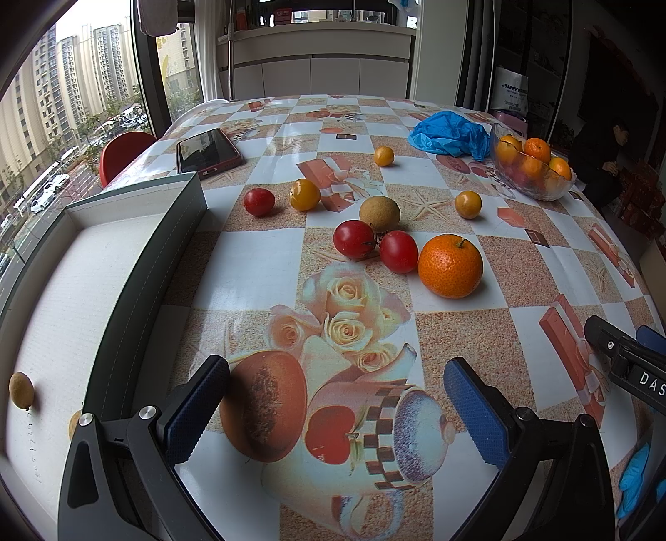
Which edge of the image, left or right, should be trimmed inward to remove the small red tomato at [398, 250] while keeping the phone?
right

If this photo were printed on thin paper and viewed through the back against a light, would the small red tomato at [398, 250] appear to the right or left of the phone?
left

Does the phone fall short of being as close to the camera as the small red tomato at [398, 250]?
yes

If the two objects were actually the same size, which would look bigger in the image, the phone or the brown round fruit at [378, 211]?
the brown round fruit

